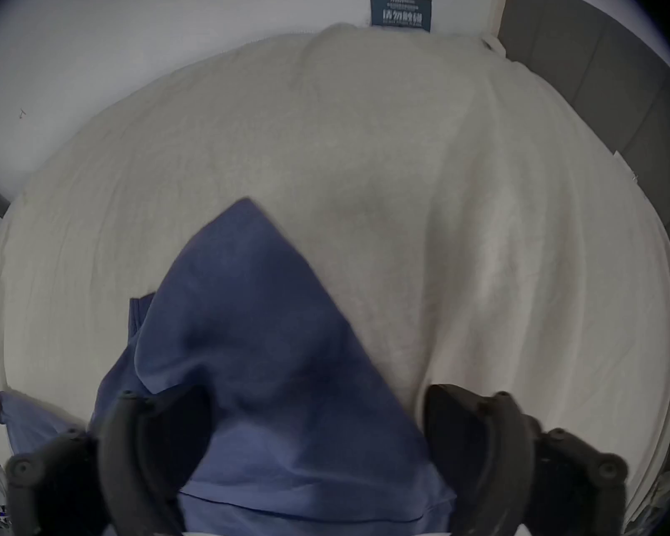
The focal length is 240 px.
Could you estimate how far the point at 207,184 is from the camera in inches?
6.73

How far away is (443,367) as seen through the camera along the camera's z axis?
4.29 inches

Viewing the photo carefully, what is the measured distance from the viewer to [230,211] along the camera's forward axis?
0.148 m

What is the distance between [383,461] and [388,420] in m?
0.018

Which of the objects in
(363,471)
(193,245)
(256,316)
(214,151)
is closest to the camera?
(363,471)

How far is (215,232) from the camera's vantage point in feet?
0.447

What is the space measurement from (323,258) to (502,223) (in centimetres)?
12.5

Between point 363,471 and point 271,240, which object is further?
point 271,240

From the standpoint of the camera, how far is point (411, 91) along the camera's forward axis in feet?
0.696

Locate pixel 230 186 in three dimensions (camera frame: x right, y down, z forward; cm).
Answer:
(-8.1, -6.5, 16.8)

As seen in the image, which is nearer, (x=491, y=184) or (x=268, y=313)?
(x=268, y=313)

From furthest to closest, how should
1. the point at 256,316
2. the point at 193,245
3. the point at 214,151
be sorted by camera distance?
1. the point at 214,151
2. the point at 193,245
3. the point at 256,316

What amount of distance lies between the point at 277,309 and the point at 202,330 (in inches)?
1.51

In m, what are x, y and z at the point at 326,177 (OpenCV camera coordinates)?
(-0.005, -0.065, 0.162)

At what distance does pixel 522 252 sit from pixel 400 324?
0.334 ft

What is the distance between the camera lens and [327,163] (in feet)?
0.552

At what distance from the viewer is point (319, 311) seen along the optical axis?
12.1 centimetres

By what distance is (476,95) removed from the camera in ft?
0.690

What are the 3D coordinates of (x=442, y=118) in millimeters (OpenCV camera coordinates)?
(105, -144, 187)

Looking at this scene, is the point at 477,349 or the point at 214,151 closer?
the point at 477,349

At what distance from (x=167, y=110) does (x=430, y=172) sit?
0.387m

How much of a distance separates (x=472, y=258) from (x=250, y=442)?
152mm

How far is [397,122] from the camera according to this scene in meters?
0.186
